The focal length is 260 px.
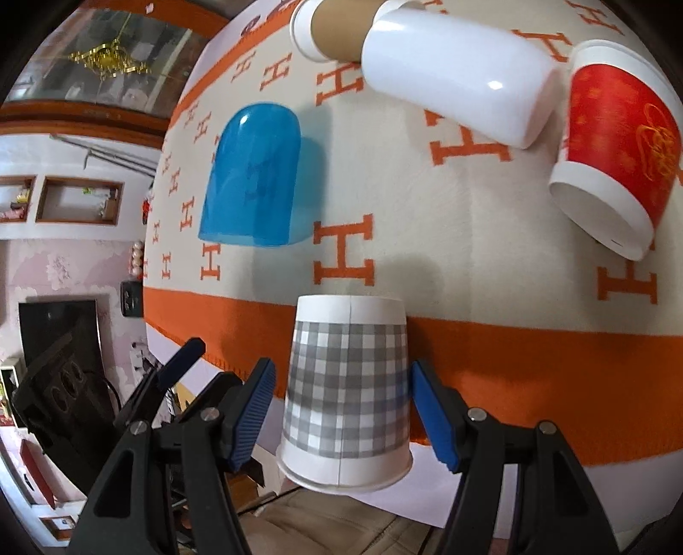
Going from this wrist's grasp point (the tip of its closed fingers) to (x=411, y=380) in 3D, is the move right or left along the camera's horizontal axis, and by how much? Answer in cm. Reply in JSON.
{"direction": "right", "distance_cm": 3.2}

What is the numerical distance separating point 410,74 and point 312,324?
0.127 m

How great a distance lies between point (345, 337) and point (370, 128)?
0.135 metres

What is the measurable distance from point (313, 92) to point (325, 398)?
0.743 feet

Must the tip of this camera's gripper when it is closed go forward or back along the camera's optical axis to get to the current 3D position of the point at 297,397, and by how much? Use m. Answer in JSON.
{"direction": "back", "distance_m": 0.025}

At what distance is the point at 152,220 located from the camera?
1.390ft

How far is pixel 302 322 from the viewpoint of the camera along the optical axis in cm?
11.3

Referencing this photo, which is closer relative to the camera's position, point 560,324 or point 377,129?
point 560,324

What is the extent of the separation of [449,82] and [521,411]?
0.529 ft

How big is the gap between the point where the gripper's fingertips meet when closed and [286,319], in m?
0.076

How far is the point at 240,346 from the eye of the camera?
227 millimetres

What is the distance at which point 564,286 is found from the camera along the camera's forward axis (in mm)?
91

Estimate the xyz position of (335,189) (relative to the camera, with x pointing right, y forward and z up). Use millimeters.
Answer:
(-5, 163, 69)

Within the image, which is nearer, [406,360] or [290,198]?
[406,360]

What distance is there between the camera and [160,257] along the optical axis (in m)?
0.372

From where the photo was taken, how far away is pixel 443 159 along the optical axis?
12.2cm

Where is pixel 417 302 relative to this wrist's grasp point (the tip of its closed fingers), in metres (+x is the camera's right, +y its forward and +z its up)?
(0.039, 0.006, 0.032)

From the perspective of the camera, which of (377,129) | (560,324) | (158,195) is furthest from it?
(158,195)

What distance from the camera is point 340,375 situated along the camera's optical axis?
0.319 feet

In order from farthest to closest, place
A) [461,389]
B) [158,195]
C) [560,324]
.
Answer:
[158,195]
[461,389]
[560,324]

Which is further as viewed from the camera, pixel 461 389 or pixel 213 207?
pixel 213 207

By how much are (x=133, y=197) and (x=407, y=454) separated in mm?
1699

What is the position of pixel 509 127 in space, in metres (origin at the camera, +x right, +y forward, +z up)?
(0.069, 0.076, 0.069)

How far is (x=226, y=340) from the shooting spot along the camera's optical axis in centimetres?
24.1

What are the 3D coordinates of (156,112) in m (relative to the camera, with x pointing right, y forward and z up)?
(-0.873, 0.757, 0.851)

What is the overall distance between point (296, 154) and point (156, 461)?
0.610 ft

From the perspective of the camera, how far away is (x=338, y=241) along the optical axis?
163mm
